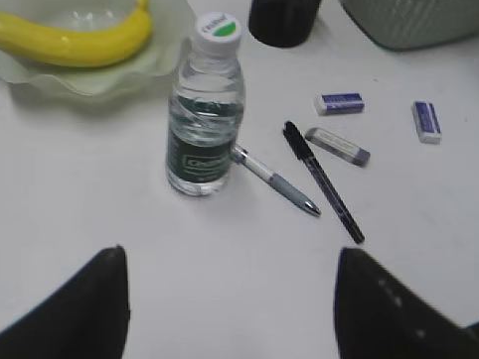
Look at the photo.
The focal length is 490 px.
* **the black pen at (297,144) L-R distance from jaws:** right 7 centimeters
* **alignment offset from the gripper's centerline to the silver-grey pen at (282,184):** right 5 centimeters, down 11 centimeters
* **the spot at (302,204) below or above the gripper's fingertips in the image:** above
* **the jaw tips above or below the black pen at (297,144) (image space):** below
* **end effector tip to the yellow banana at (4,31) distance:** 42 centimeters
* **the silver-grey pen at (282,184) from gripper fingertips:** 33 centimeters
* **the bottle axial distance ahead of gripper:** 23 centimeters
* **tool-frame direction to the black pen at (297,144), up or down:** down
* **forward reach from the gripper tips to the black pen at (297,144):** 35 centimeters
